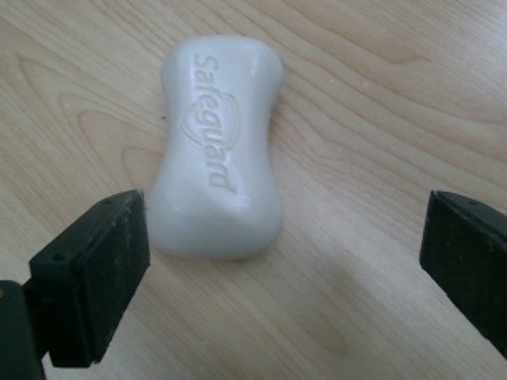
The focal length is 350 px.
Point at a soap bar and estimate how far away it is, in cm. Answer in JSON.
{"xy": [214, 214], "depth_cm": 11.8}
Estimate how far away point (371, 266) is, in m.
0.139
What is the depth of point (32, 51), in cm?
17.3
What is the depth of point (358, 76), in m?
0.165
